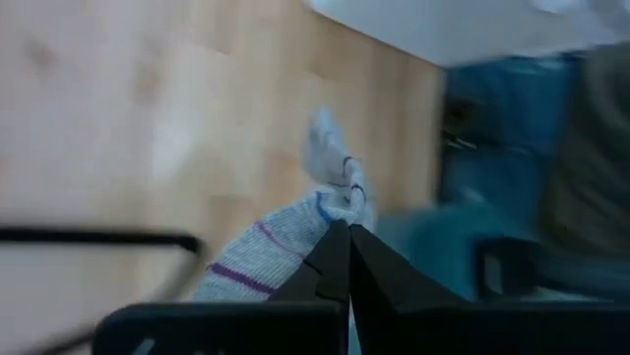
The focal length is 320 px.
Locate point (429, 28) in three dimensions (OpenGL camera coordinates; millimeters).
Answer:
(128, 175, -363)

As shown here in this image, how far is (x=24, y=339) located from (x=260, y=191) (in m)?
0.198

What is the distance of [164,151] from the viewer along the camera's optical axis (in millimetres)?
263

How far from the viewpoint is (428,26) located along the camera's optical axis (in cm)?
36.1

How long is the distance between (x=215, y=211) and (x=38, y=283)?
0.129 meters

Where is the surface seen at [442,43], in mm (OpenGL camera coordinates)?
(155, 170, -393)

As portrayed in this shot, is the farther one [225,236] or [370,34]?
[370,34]

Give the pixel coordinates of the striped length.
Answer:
(237,276)

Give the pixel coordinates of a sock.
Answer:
[340,198]

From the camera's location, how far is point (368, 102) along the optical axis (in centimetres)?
38.6

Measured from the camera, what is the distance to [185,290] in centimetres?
27.0

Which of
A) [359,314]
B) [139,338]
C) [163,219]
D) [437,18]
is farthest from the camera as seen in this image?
[437,18]

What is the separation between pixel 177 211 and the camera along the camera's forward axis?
26.9cm

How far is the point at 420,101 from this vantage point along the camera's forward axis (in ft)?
1.444

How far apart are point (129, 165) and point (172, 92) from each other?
7.0 centimetres

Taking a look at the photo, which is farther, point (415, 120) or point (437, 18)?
point (415, 120)

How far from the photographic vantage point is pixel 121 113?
0.807 feet

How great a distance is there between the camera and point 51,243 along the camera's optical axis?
8.73 inches

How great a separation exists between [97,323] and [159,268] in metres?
0.055
